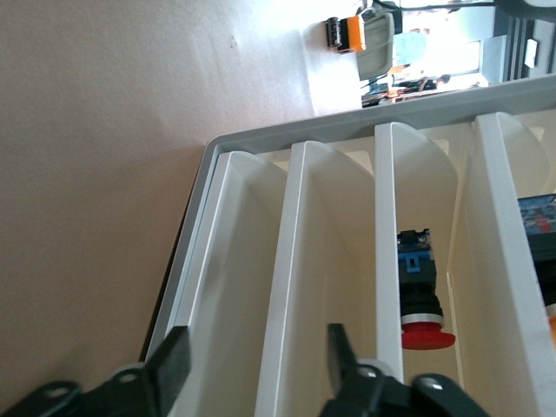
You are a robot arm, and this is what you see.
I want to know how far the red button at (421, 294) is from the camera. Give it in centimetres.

22.3cm

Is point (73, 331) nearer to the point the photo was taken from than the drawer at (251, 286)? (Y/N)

Y

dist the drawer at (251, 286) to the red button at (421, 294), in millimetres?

144mm

